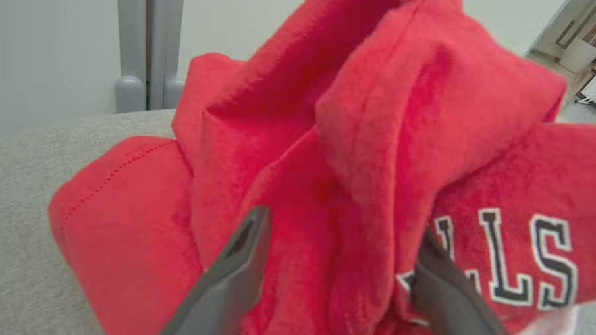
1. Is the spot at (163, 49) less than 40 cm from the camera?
no
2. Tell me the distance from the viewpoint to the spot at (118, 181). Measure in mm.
144 mm
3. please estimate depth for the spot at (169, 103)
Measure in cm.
53.5 cm
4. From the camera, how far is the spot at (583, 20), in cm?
308.5 cm
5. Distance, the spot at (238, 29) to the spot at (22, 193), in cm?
40.4 cm
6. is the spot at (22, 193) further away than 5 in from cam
yes
